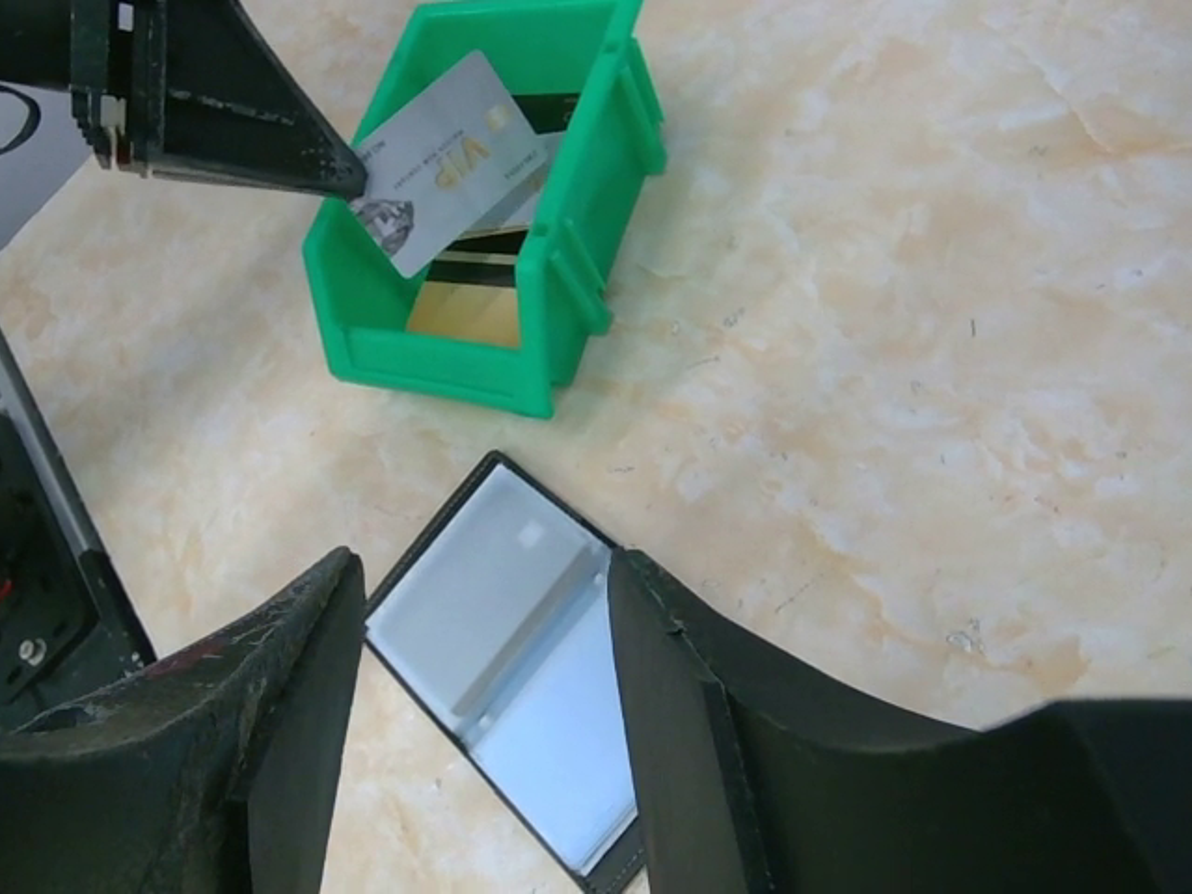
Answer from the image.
Operator: What length does the grey credit card have? A rough figure will do.
Robot: ~8 centimetres.
Operator: Checking: how far is the green bin at 561,47 from the grey credit card at 453,157? A rough figure will do.
Robot: ~9 centimetres.
Operator: I'm curious how wide the grey credit card is. A rough figure will do.
Robot: ~5 centimetres.
Operator: The green bin — depth? A rough figure will do.
Robot: ~37 centimetres.
